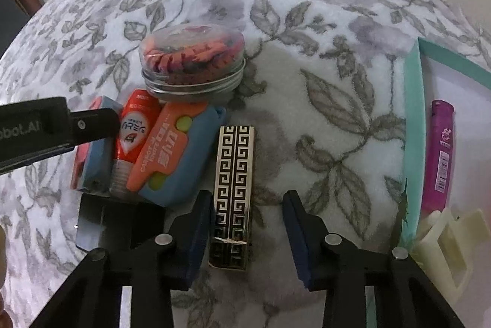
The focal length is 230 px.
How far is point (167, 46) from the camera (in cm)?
12.5
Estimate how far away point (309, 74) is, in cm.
15.3
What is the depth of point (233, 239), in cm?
10.5
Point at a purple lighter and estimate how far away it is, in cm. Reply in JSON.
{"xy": [440, 156], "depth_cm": 10.3}
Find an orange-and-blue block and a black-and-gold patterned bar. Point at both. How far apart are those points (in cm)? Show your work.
Orange-and-blue block: pixel (173, 156), depth ~ 12.1 cm
Black-and-gold patterned bar: pixel (233, 172), depth ~ 11.9 cm
Gap in the image plane ~ 3.4 cm
Depth gap = 12.1 - 11.9 = 0.2 cm
Straight-line distance = sqrt(gap in the image plane**2 + depth gap**2) = sqrt(3.4**2 + 0.2**2) = 3.4 cm
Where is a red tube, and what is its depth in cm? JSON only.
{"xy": [133, 130], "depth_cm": 13.4}
